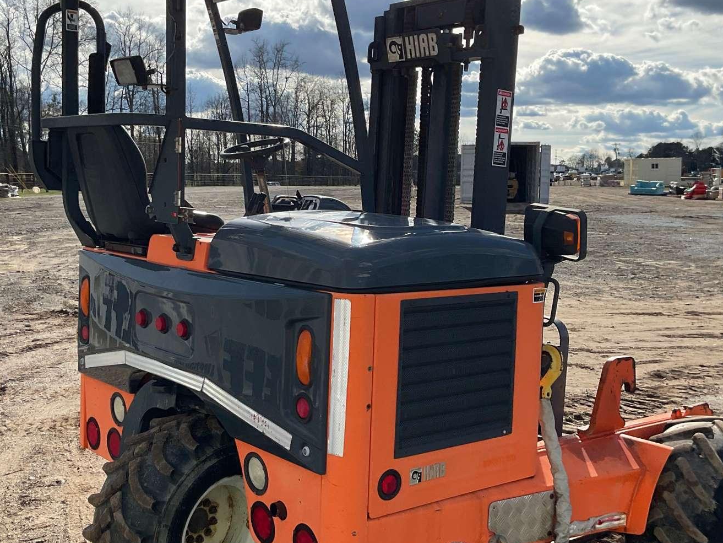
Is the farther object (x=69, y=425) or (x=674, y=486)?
(x=69, y=425)

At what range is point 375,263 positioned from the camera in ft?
9.83

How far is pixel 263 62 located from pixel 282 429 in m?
3.00

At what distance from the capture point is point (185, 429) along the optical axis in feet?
11.7

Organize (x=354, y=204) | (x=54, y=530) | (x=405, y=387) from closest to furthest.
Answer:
(x=405, y=387) → (x=54, y=530) → (x=354, y=204)

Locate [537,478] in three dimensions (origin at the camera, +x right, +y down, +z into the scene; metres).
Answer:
(0.71, 0.84, 3.59)

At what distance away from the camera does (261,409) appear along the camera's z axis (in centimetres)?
322

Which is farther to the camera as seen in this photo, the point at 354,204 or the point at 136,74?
the point at 354,204

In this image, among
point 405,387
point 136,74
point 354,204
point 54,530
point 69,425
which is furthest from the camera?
point 354,204

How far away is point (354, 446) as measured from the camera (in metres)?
2.99

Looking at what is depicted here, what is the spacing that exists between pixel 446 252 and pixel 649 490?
154 cm

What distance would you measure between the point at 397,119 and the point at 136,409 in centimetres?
213

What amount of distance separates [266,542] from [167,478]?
47 centimetres

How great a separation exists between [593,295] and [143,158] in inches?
437

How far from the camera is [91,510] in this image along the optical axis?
5.26 meters

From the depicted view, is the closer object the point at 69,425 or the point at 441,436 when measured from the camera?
the point at 441,436

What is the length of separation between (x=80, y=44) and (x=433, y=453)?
2.89m

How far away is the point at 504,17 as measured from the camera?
4170 mm

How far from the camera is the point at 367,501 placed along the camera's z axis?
302cm

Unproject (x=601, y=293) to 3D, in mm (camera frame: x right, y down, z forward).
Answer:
(3872, 356, 14251)

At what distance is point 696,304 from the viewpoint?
43.9 ft

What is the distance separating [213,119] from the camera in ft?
13.1

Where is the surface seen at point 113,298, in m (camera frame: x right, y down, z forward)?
(-1.17, 0.13, 4.14)
